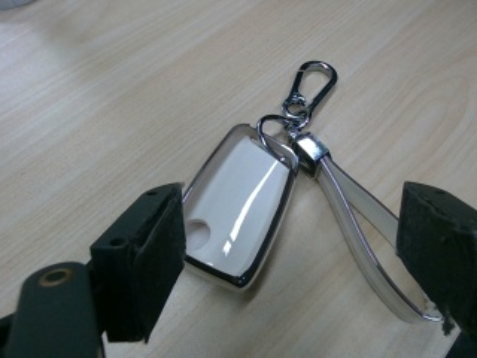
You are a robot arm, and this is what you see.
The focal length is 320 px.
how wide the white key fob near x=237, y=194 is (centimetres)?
4 cm
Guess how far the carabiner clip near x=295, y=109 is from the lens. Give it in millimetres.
167 mm
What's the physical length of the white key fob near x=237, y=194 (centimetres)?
7 cm
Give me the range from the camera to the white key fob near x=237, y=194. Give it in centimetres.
14 cm
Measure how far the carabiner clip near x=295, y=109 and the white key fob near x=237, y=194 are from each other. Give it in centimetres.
6 cm
